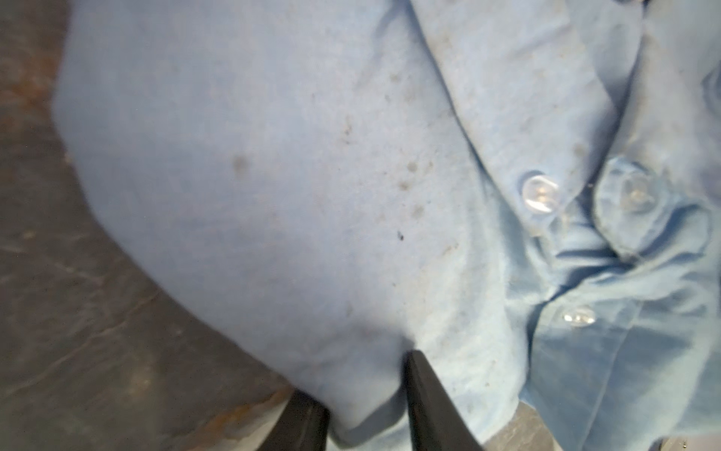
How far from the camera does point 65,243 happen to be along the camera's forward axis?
0.200 ft

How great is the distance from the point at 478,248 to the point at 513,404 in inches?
3.88

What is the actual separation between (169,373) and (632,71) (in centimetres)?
17.9

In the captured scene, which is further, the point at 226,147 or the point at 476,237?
the point at 476,237

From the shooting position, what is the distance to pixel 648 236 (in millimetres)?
93

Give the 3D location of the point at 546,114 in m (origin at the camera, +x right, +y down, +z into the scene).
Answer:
(0.061, -0.033, 0.083)

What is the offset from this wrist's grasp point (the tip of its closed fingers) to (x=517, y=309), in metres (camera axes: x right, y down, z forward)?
(0.070, -0.014, 0.018)

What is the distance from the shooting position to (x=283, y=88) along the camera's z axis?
6.5 centimetres

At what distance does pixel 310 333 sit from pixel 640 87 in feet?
0.45

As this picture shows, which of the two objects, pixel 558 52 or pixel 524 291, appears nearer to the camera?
pixel 558 52

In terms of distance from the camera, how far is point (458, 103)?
0.260 ft

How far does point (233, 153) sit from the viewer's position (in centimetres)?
6.5

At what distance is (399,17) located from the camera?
0.07 metres

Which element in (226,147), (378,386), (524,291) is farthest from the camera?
(524,291)

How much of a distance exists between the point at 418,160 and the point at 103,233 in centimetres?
8.8

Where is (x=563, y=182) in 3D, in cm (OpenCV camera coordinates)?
(7.0, -1.3, 8.7)

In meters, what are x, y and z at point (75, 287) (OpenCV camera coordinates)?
(-0.071, 0.015, 0.063)

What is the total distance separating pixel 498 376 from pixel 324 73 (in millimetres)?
140

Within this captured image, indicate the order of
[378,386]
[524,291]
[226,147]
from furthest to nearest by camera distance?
[524,291]
[378,386]
[226,147]

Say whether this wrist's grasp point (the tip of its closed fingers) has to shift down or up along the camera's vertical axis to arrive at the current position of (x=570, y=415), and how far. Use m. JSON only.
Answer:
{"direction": "down", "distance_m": 0.035}

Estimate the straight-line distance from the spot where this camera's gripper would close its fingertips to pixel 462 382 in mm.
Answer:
50

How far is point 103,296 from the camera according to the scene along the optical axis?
0.07 meters

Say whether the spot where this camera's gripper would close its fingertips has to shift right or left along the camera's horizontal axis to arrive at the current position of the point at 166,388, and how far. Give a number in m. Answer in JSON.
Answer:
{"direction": "left", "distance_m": 0.058}

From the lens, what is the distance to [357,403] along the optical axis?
0.267 ft

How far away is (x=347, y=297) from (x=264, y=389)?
0.04m

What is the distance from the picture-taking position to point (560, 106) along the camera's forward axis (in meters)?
0.08

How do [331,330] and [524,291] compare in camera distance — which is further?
[524,291]
